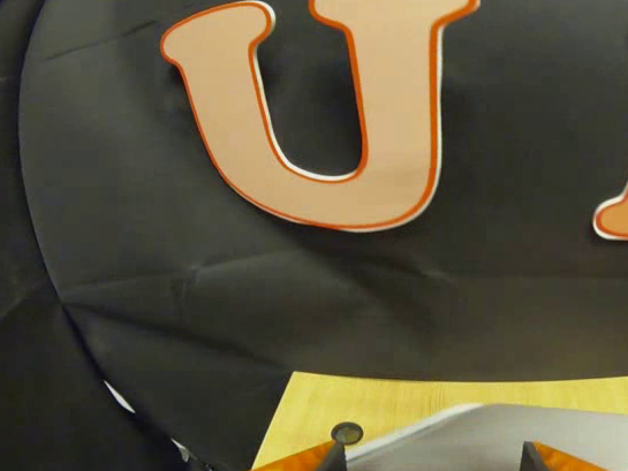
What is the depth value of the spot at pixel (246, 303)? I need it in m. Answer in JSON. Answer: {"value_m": 0.539}
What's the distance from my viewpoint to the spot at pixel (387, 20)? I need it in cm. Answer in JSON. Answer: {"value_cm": 26.4}
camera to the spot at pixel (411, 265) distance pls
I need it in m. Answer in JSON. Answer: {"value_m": 0.431}
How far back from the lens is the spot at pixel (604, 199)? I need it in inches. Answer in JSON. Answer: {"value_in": 12.0}
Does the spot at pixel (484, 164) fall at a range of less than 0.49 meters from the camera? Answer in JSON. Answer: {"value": true}
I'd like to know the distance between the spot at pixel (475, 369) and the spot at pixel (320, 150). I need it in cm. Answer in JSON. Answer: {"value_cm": 47.5}
